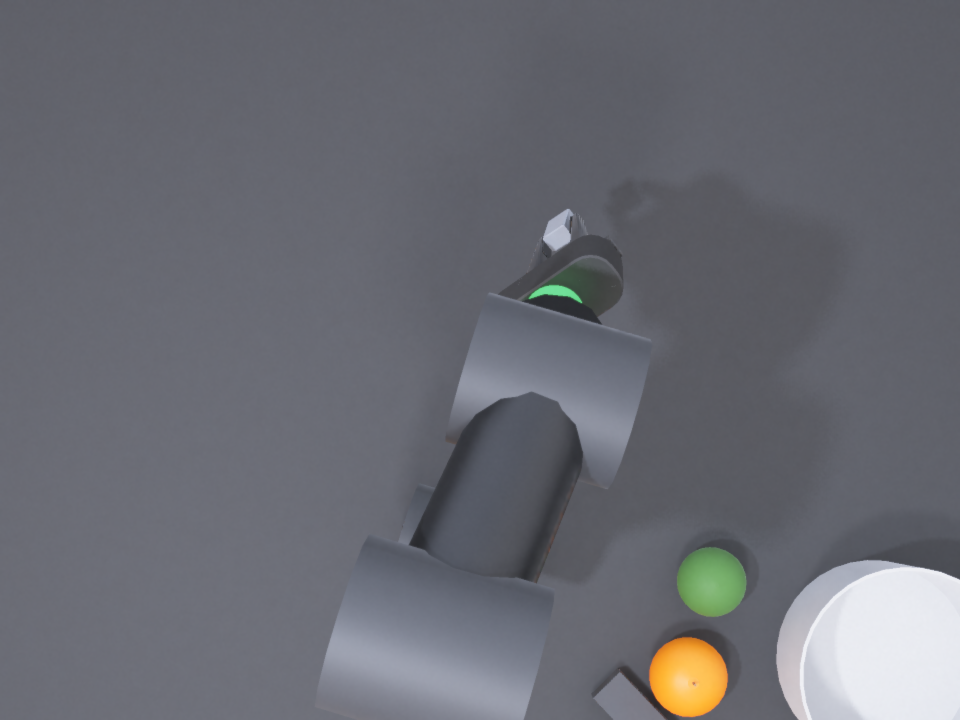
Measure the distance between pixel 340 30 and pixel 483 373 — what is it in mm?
646

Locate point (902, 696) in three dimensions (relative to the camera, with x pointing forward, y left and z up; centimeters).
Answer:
(128.9, -41.7, -33.2)

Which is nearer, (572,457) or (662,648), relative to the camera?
(572,457)

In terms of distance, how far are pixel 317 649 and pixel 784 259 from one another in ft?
2.012

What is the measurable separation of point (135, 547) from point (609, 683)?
492mm

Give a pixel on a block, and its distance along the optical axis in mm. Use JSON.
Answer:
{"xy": [558, 231], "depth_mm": 1126}

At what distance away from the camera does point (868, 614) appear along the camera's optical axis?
4.248 feet

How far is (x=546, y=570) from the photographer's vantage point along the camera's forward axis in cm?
130.7

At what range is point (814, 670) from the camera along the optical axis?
4.238 feet

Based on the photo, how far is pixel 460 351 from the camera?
1324mm

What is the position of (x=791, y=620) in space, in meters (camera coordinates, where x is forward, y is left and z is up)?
(1.268, -0.303, -0.253)

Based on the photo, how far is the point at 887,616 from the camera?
1294 millimetres

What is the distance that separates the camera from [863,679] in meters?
1.290

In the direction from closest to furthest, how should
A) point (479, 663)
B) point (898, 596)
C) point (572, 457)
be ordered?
point (479, 663) < point (572, 457) < point (898, 596)

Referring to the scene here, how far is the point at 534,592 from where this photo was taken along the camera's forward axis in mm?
744

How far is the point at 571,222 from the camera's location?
1125 mm

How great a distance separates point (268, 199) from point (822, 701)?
0.750 meters

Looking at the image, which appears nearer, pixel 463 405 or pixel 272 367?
pixel 463 405
